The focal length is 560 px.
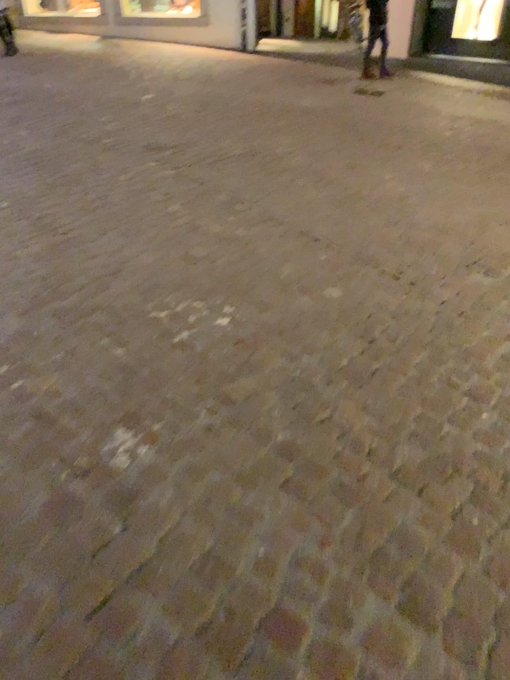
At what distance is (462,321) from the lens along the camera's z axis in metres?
2.76

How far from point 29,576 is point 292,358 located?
4.18ft

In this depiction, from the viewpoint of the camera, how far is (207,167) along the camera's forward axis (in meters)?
4.60

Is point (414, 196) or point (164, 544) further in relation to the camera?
point (414, 196)

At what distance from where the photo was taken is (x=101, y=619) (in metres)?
1.27

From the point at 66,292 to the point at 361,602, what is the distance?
1871 mm

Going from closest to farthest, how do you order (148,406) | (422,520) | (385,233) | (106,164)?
(422,520)
(148,406)
(385,233)
(106,164)

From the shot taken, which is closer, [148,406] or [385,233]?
[148,406]

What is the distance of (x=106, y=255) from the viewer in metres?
2.99

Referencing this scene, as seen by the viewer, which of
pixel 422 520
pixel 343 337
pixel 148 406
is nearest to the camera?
pixel 422 520

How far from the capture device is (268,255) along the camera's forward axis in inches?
126

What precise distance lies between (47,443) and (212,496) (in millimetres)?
553

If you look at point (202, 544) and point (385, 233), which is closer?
point (202, 544)

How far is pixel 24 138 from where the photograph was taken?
16.0 feet

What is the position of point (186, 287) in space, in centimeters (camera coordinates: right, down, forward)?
(-34, -23, 276)

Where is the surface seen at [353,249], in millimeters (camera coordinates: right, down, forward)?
(608, -507, 3428)

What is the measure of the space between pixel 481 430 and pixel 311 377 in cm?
64

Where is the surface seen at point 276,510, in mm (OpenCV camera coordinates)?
(63, 503, 1591)

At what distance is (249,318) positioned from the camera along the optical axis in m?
2.55

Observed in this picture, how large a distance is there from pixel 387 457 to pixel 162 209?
2419 mm

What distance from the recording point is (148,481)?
5.40ft

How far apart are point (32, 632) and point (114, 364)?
1.06m

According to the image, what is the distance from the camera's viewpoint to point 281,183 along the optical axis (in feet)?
14.5
